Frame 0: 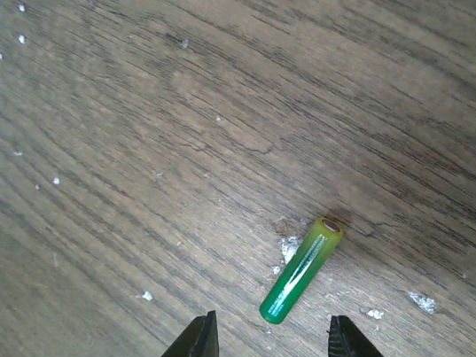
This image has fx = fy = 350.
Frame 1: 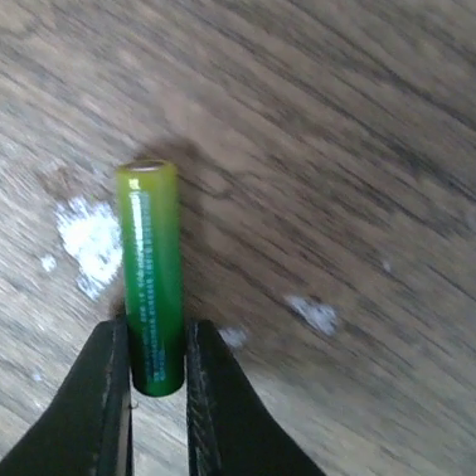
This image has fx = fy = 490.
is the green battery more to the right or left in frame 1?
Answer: left
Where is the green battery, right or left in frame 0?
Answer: right
